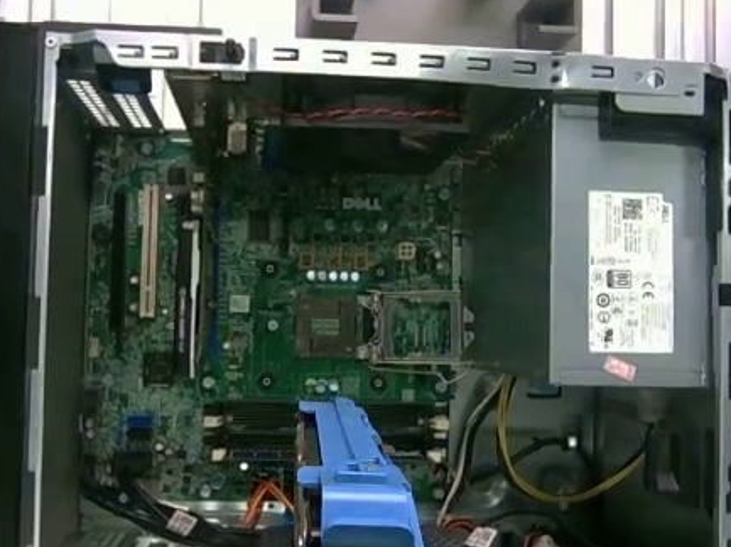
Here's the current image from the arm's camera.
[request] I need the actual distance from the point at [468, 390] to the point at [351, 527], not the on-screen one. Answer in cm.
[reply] About 35.6 cm apart.
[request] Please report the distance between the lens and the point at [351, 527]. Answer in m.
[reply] Somewhere near 0.125 m.
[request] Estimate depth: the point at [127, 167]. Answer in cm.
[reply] It's about 43.8 cm away.
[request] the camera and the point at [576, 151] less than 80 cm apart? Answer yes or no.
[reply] yes
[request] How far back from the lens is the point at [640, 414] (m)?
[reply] It's about 0.407 m away.
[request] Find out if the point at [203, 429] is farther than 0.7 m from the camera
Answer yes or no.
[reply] no
